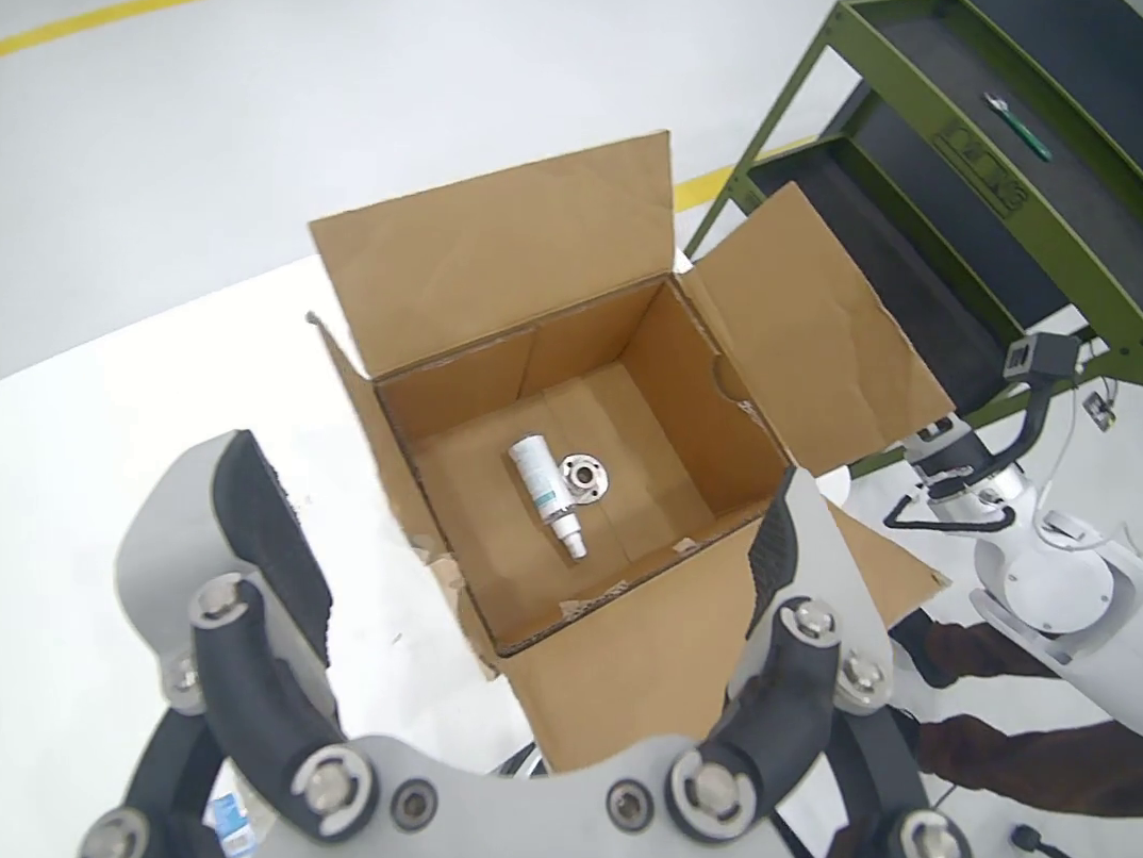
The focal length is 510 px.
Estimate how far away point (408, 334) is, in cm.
39.9
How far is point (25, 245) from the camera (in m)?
1.178
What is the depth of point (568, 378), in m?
0.602
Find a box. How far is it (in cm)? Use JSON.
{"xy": [516, 302], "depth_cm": 43.0}
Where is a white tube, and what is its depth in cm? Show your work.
Position in the image: (534, 463)
Endpoints: (523, 438), (580, 558)
Span in pixels = sqrt((580 - 523)**2 + (558 - 438)**2) = 133 px
Real span ~ 13.5 cm
Distance from the camera = focal length * real span / span in pixels = 510 * 13.5 / 133 = 51.8 cm
